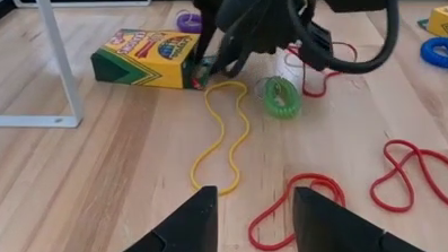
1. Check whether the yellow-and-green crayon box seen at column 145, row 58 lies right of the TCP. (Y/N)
N
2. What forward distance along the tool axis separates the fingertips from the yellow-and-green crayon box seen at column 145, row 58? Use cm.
Around 26.8 cm forward.
